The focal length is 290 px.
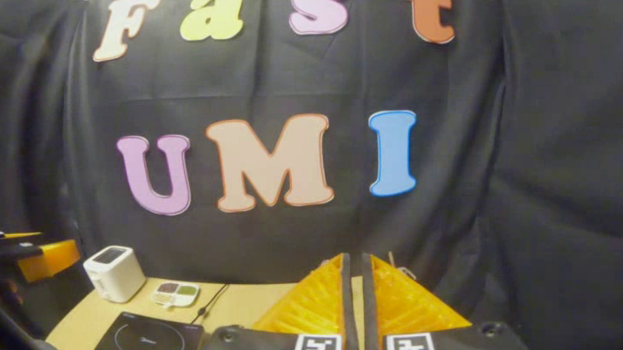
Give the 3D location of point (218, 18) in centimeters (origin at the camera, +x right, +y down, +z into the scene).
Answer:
(-32.0, -54.6, 72.5)

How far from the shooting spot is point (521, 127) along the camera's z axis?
2.493 ft

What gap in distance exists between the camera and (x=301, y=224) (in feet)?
2.932

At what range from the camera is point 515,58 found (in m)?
0.741

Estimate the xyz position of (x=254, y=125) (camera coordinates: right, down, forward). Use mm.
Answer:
(-173, -162, 804)

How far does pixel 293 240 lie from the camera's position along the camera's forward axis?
0.903m

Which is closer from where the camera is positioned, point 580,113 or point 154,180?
point 580,113

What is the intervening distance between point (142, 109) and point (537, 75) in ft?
4.338

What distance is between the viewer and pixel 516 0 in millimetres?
654

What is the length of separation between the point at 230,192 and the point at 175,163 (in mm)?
206

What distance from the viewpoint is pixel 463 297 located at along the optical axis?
3.123ft

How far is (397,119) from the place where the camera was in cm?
84.2

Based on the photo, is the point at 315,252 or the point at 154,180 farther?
the point at 315,252

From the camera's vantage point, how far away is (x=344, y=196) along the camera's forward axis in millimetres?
888

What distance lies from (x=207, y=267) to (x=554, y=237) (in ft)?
3.821

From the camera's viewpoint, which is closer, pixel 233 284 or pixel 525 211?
pixel 525 211

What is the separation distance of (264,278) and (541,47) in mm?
1346

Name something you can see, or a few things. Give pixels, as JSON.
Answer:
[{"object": "cooktop", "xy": [146, 342]}]
